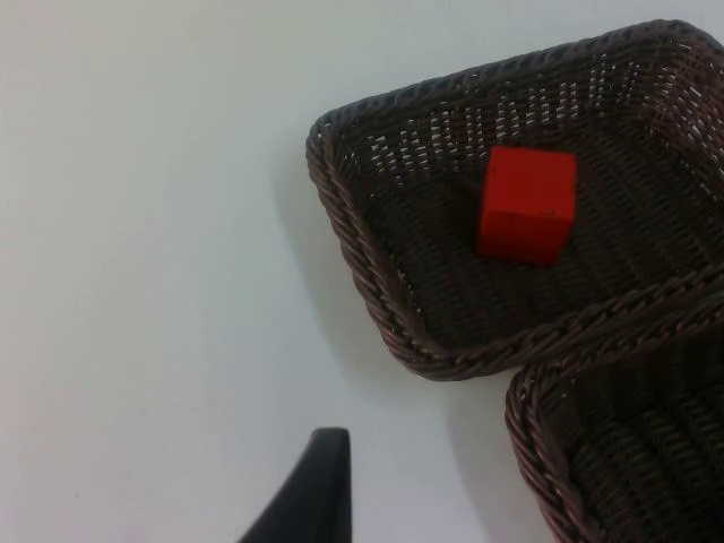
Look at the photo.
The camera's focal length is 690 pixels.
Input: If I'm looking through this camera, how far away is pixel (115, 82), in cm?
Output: 53.0 cm.
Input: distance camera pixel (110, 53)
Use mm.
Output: 545 mm.
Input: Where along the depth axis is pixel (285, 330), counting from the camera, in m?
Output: 0.429 m.
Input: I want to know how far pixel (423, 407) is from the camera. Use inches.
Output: 16.0 in.
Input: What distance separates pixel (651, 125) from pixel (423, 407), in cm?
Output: 26.6 cm.
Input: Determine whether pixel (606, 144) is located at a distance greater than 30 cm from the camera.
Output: Yes.
